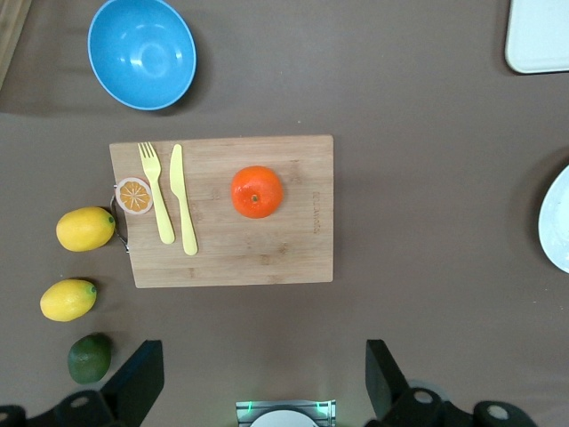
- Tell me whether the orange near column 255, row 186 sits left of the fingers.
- Yes.
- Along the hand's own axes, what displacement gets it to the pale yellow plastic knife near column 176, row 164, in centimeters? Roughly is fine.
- 15 cm to the left; 11 cm up; 36 cm forward.
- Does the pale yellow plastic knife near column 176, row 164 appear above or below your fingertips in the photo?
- Above.
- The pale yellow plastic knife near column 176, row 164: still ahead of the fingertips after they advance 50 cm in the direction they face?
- No.
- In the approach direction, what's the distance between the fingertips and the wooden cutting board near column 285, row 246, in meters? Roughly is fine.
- 0.39 m.
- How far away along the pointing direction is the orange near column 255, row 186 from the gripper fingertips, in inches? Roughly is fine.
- 12 in.
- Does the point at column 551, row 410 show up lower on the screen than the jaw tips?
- Yes.
